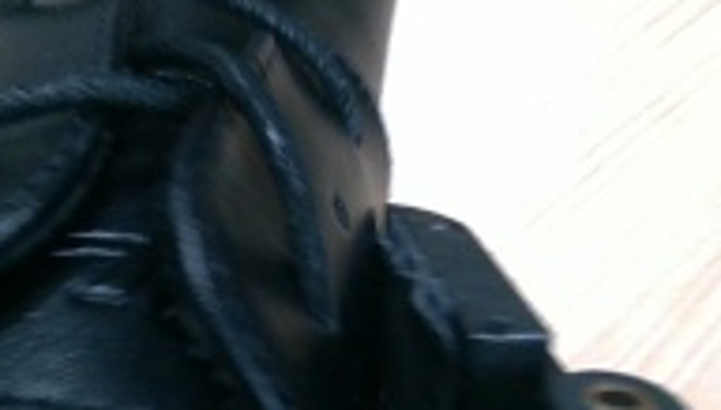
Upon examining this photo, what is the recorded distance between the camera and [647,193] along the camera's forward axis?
0.227 meters

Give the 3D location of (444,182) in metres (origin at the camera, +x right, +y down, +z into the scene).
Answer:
(0.020, -0.005, 0.206)

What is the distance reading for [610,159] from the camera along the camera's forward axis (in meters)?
0.227

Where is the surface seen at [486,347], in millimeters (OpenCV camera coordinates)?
(11, 13, 75)

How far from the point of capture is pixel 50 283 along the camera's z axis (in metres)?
0.067

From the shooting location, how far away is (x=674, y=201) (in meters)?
0.228

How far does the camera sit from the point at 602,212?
0.219 meters

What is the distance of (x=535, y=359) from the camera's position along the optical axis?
77 millimetres

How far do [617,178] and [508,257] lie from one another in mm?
42

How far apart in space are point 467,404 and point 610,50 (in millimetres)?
186

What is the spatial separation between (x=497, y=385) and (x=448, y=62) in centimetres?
15.5

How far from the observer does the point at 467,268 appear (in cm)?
9.0

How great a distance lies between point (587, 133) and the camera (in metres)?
0.228

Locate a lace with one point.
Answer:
(125, 95)

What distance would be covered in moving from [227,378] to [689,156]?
198mm
